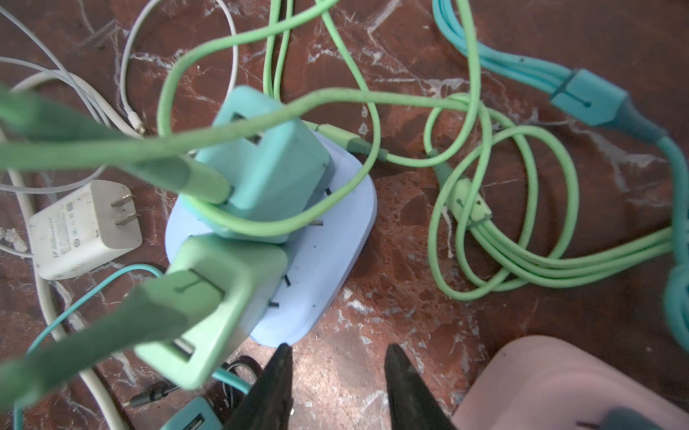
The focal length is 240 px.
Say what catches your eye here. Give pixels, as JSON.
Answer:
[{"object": "turquoise cable", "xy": [589, 101]}]

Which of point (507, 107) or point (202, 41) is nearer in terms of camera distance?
point (507, 107)

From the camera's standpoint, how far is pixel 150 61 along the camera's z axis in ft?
0.598

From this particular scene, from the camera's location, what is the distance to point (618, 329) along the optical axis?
0.110m

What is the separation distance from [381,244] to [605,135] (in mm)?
116

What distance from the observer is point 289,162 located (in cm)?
7.3

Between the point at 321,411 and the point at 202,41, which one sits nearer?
the point at 321,411

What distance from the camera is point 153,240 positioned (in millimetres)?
173

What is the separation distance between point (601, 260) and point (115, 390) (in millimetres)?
299

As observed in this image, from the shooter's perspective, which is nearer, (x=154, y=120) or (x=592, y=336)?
(x=592, y=336)

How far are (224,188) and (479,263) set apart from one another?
12.3 centimetres

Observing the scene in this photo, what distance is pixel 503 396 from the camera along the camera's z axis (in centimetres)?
9.7

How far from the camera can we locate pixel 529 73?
11.4 cm

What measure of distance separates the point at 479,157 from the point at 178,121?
19.4cm

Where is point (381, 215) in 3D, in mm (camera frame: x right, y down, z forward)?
(26, 0, 137)

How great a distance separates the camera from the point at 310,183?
0.091 metres

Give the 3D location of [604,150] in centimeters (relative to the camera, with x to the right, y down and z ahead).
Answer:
(12.7, -2.9, 11.5)

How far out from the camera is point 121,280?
178mm
